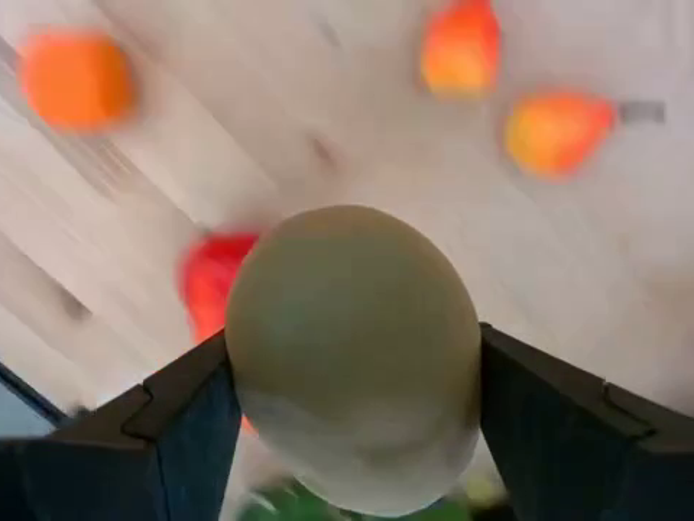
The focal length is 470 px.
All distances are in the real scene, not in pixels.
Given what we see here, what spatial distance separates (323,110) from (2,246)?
201 millimetres

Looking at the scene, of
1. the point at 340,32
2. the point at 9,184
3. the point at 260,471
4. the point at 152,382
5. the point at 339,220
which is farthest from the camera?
the point at 260,471

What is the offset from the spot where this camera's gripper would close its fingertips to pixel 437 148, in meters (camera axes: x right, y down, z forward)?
(0.036, -0.066, 0.090)

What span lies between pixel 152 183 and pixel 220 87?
0.060 meters

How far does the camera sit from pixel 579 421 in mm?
68

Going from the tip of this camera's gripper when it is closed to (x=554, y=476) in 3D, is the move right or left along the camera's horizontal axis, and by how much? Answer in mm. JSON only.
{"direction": "right", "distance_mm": 31}

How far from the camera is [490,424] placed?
9.3 centimetres

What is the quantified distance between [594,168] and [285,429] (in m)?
0.171

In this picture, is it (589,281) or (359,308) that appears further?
(589,281)

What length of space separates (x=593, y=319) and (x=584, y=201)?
0.193 ft

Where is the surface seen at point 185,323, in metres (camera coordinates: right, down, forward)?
(-0.092, 0.036, 0.257)

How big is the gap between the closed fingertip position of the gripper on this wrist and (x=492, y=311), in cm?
14.0

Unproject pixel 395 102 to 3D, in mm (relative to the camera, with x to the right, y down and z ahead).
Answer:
(19, -65, 193)

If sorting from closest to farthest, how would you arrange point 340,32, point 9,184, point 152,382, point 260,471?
1. point 152,382
2. point 340,32
3. point 9,184
4. point 260,471

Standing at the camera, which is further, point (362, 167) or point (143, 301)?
point (143, 301)

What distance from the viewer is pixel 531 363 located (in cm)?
8.4

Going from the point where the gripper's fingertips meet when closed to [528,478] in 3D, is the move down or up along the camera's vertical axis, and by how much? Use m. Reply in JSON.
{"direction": "down", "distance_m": 0.018}

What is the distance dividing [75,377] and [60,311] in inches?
1.99

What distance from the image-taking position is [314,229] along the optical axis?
90 millimetres

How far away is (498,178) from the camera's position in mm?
203

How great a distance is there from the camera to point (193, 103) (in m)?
0.202

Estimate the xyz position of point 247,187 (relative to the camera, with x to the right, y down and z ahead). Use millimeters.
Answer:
(-47, -35, 217)

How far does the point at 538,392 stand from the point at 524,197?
0.144 m

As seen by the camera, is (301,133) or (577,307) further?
(577,307)

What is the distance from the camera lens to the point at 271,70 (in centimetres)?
19.2

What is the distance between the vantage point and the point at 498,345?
0.304 ft

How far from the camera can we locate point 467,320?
0.091 m
